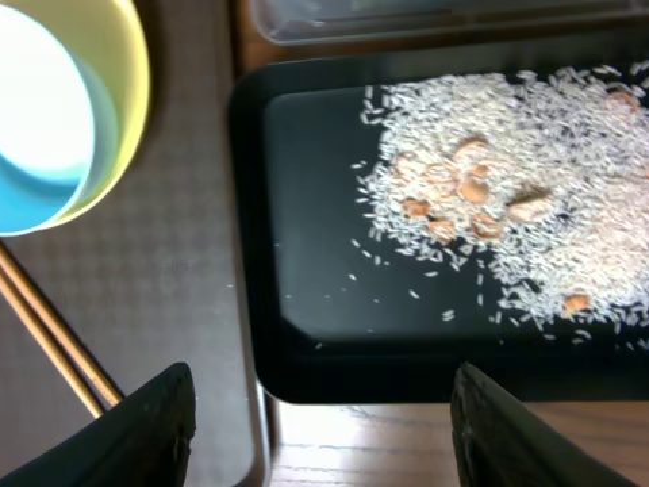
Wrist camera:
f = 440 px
Give the two-axis move, ignoring depth, that centers the gripper on the yellow plate near x=95, y=26. Use centimetres.
13.3 to the left; 8.0 up
How far laterally do the gripper fingers have to travel to be aligned with the black tray near x=350, y=349? Use centimetres.
2.0 to the right
